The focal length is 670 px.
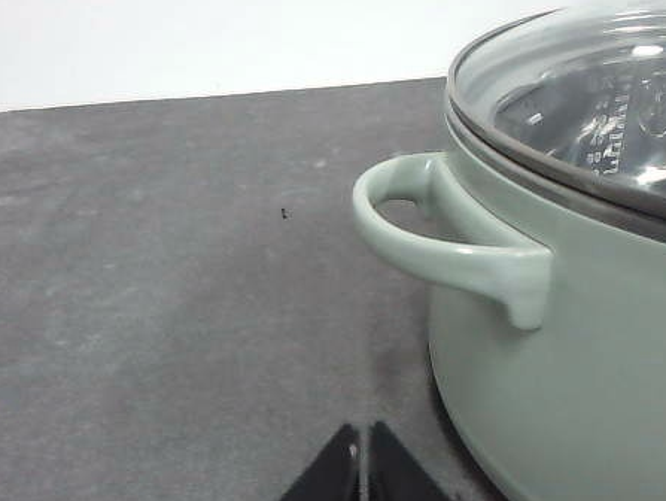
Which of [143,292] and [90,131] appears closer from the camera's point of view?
[143,292]

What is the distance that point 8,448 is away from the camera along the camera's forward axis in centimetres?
30.1

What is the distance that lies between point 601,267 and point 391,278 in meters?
0.240

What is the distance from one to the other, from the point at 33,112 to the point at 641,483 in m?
0.696

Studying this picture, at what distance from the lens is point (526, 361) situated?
189 millimetres

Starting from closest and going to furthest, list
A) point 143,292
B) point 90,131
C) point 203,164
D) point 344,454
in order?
point 344,454
point 143,292
point 203,164
point 90,131

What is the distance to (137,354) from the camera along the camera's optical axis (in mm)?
352

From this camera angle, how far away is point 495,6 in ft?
2.310

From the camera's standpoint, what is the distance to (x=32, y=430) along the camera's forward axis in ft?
1.016

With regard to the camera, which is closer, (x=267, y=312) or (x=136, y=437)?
(x=136, y=437)

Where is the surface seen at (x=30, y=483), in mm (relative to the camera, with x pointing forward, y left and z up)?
(283, 124, -96)

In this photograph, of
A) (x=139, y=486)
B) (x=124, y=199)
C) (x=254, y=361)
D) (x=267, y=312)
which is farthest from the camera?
(x=124, y=199)

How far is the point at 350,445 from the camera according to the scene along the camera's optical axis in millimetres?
120

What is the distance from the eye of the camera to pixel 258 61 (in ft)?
2.327

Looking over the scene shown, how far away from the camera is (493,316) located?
0.199 m

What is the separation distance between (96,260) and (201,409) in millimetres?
169

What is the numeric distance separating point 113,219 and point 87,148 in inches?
6.29

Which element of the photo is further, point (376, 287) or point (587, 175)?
point (376, 287)

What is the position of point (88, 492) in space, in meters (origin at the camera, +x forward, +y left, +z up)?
(0.276, 0.098, -0.098)

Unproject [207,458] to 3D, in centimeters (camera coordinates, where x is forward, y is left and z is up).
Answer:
(28.6, 5.3, -8.8)

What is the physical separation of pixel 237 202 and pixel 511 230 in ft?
1.130

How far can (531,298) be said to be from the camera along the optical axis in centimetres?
17.3

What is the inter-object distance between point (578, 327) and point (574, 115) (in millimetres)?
160
